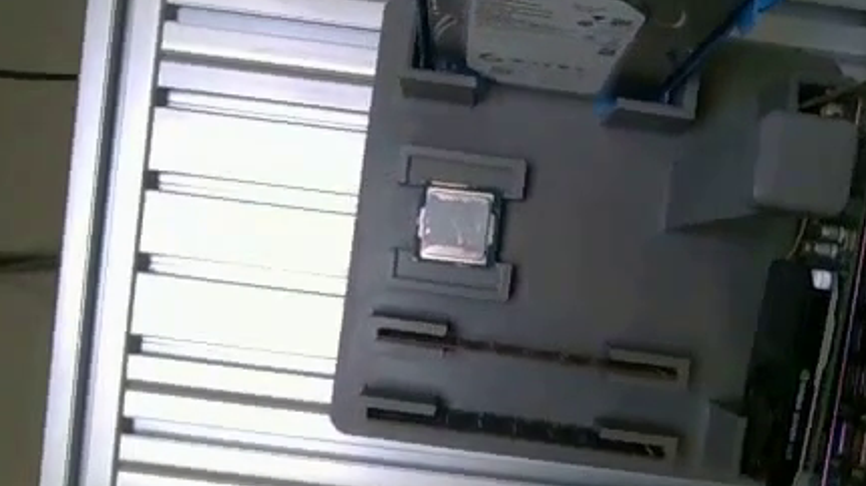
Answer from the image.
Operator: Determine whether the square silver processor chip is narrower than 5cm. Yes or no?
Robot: yes
